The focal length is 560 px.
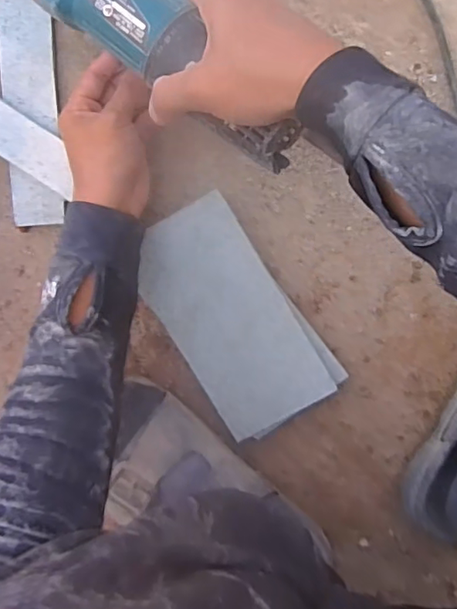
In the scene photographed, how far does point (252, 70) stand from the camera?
0.268 m

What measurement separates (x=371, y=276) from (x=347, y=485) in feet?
0.654

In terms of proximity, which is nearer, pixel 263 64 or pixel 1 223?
pixel 263 64

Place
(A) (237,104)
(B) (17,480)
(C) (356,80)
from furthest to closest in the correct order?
(B) (17,480) > (A) (237,104) > (C) (356,80)

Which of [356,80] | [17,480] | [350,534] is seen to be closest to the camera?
[356,80]

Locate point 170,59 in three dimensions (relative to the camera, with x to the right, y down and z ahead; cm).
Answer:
(-3.4, -14.6, 31.0)

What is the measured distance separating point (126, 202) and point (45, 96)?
0.134 metres

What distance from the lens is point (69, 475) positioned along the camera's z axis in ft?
1.212

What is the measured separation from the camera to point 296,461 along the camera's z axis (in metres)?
0.563

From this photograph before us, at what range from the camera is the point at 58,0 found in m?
0.315

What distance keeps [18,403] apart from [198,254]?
0.183 meters

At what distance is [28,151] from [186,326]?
0.655 feet

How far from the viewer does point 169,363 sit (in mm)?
529

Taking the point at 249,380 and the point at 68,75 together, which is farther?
the point at 249,380

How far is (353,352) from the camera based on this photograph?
53.0 cm

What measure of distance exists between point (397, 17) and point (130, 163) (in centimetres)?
26.6

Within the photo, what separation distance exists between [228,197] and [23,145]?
180mm

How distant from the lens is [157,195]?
1.550ft

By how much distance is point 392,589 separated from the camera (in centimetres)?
59.3

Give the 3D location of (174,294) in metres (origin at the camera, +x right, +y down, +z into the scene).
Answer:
(-0.047, -0.011, 0.481)

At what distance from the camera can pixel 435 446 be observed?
20.94 inches

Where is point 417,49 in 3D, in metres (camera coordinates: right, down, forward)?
(0.161, -0.218, 0.459)

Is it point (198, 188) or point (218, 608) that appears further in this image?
point (198, 188)
